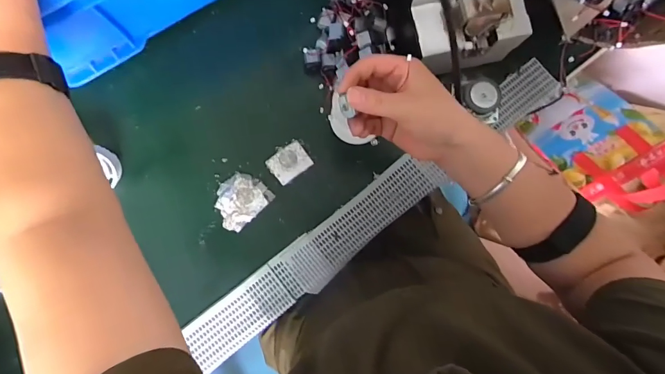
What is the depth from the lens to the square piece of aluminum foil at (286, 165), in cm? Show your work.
Opposite edges: (271, 173), (304, 148)
Actual size parallel to the image plane ≈ 5.0 cm
Apparent size = √((304 - 271)² + (173 - 148)²) = 41 px
Focal length ≈ 380 px
Depth = focal length · actual size / apparent size = 380 · 5.0 / 41 = 46.3 cm
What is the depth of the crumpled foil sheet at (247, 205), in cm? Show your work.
Opposite edges: (222, 226), (264, 184)
Actual size parallel to the image plane ≈ 7.0 cm
Apparent size = √((264 - 222)² + (226 - 184)²) = 59 px
Depth = focal length · actual size / apparent size = 380 · 7.0 / 59 = 45.1 cm
